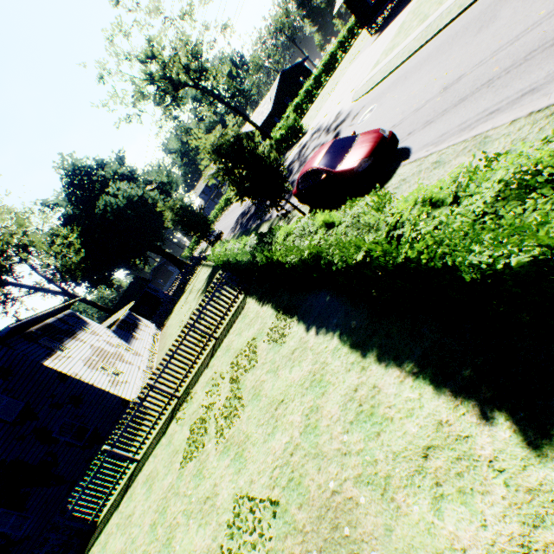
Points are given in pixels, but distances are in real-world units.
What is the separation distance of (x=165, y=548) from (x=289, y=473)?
466 cm

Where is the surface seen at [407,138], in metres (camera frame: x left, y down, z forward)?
(-4.17, -4.44, 8.86)

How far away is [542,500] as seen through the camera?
2465 millimetres

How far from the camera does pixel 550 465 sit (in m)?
2.54

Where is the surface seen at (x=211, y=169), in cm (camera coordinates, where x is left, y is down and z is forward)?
(257, -424, 1089)

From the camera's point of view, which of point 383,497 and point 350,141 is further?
point 350,141

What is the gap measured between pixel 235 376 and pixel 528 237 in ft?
27.3

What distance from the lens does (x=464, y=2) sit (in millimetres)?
11508

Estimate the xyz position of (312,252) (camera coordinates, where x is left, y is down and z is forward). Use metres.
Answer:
(-0.71, -0.50, 5.58)

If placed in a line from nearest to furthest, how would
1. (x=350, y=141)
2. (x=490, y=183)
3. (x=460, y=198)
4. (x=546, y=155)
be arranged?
(x=546, y=155) < (x=490, y=183) < (x=460, y=198) < (x=350, y=141)

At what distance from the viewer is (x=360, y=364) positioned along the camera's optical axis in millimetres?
5070

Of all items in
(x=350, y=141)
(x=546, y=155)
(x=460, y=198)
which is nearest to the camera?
(x=546, y=155)

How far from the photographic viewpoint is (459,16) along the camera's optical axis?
11383mm

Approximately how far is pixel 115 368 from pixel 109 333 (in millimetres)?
6187

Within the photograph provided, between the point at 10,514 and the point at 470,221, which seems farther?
the point at 10,514

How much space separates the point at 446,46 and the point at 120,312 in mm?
33584

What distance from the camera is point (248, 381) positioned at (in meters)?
8.20

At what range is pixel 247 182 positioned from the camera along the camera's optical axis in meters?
11.1

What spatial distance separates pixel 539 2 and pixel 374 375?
10328 mm

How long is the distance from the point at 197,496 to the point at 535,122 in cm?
1066

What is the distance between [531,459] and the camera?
266cm

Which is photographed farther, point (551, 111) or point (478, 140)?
point (478, 140)

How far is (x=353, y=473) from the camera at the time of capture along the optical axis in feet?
13.1
